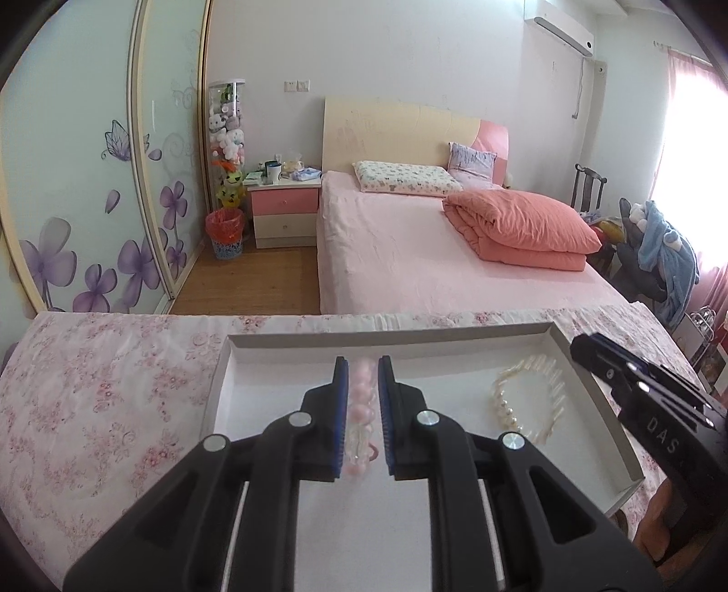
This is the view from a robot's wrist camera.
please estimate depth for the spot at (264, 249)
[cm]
181.2 cm.
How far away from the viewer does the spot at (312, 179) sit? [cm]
166.4 cm.
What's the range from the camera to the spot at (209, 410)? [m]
0.156 m.
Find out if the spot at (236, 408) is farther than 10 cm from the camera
Yes.
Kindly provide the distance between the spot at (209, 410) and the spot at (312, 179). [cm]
173.5 cm.
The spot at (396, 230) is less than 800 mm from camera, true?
No.
